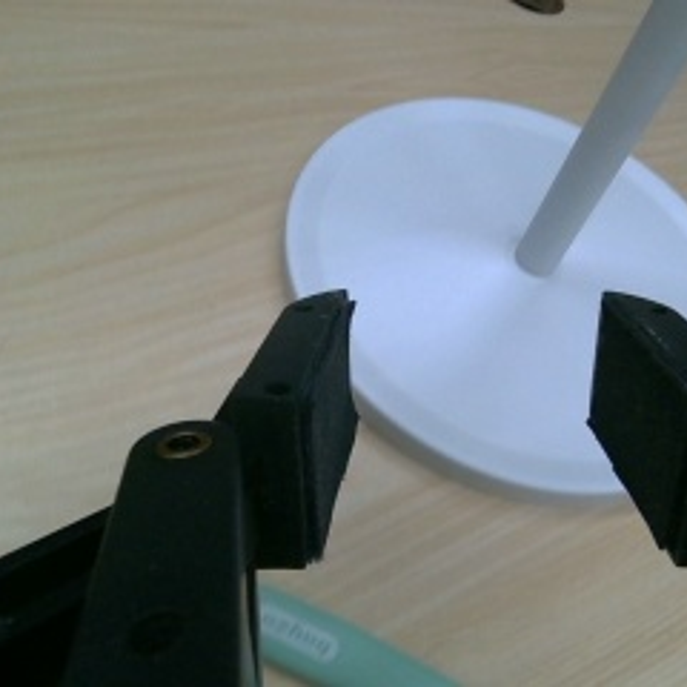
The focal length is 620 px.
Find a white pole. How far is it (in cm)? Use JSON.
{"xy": [639, 84], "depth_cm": 19.4}
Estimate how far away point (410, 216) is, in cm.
26.0
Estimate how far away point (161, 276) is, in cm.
22.6
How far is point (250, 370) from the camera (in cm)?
8.4
